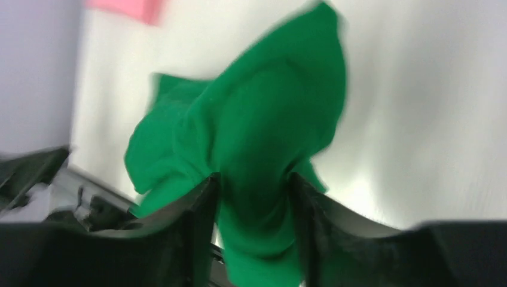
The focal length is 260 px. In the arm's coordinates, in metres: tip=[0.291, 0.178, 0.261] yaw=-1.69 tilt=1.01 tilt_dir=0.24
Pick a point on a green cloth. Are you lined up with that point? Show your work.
Green cloth: pixel (250, 128)
Where the gripper would land, going straight down: (254, 178)
Gap right in the image ≈ 0.002 m
Gap up in the image ≈ 0.027 m
Image right, in the arm's axes = (cos(yaw), sin(yaw)) = (cos(-1.69), sin(-1.69)) = (-0.119, -0.993)
Image up, in the arm's axes = (-sin(yaw), cos(yaw)) = (0.993, -0.119)
Move = gap right · image right + gap up · image up = 0.002 · (-0.119, -0.993) + 0.027 · (0.993, -0.119) = (0.027, -0.005) m
New position = tip + move = (0.291, 0.178) + (0.027, -0.005) = (0.318, 0.173) m
Distance to move = √(0.027² + (-0.005)²) = 0.027 m
Lined up (within 0.02 m)? 0.027 ≥ 0.02, so no
